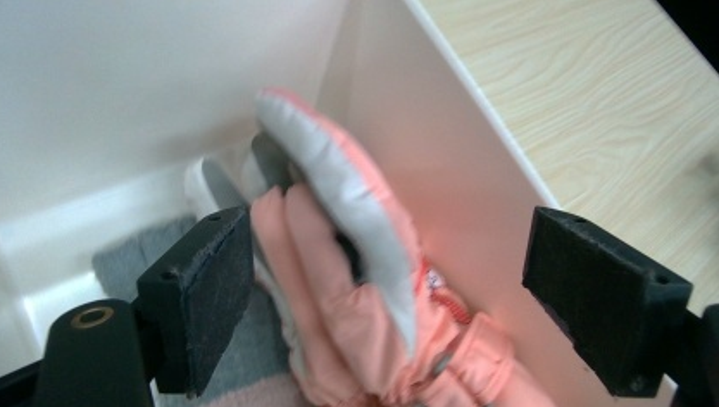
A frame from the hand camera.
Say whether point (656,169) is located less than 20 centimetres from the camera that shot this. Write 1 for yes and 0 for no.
0
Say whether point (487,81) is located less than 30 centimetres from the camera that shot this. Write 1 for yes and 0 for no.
0
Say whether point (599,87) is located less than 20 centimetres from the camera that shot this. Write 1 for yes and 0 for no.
0
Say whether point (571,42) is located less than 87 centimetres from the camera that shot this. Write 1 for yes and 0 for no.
1
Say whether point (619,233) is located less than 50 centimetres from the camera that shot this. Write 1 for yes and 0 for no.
1
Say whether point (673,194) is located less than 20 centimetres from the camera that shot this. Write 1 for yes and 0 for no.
0
